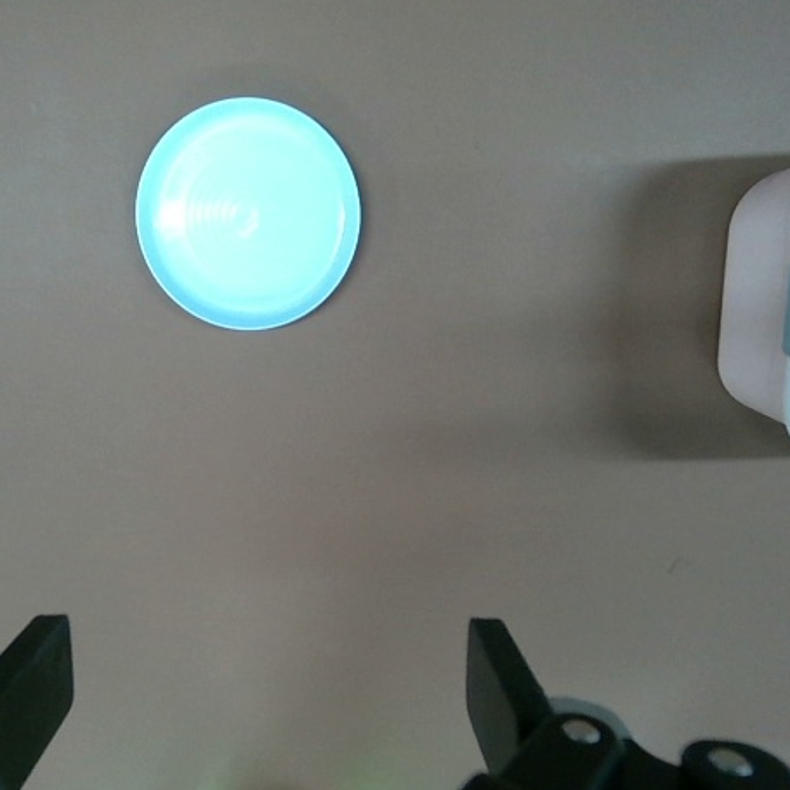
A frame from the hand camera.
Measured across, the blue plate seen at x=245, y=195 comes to 18.6 cm.
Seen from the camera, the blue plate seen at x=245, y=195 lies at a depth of 55.8 cm.
